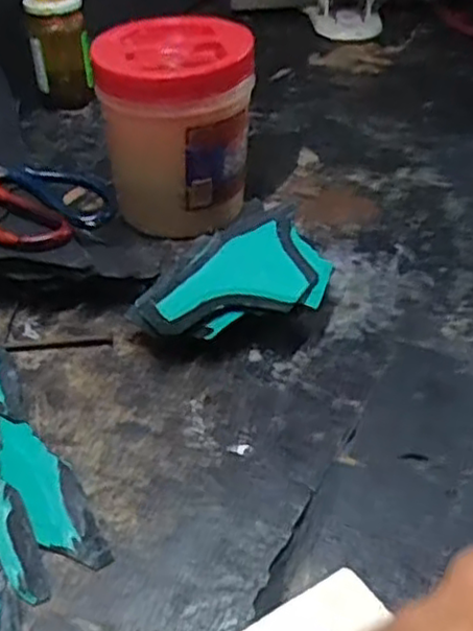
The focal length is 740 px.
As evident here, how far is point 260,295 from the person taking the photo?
0.493 m

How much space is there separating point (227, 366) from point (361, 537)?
0.494 feet

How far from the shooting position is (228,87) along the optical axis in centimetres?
53.9

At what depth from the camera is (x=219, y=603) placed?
36.2 cm

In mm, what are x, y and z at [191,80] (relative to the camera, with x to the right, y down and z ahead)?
(-31, -162, 519)

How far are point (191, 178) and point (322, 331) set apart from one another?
0.160m

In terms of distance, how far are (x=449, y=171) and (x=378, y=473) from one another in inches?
14.96

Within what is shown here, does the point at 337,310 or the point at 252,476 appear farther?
the point at 337,310

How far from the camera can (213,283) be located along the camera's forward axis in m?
0.494

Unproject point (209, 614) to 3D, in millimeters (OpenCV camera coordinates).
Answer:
(-13, 146, 357)

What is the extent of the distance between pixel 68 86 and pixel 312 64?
286 mm

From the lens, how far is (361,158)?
2.398ft

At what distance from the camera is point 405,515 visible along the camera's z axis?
403 millimetres

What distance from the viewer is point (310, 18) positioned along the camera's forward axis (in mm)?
998

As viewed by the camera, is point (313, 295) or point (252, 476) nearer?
point (252, 476)

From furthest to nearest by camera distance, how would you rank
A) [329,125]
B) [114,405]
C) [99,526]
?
[329,125] > [114,405] > [99,526]

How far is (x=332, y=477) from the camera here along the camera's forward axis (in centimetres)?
41.8

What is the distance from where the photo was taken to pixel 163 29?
0.591 m

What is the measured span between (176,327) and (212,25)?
9.96 inches

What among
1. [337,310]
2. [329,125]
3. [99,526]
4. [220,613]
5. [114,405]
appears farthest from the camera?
[329,125]

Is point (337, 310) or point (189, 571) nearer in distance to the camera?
point (189, 571)

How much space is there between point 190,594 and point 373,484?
0.122m

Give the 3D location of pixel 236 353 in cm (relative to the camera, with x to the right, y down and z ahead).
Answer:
(0.0, 2.6, 50.3)
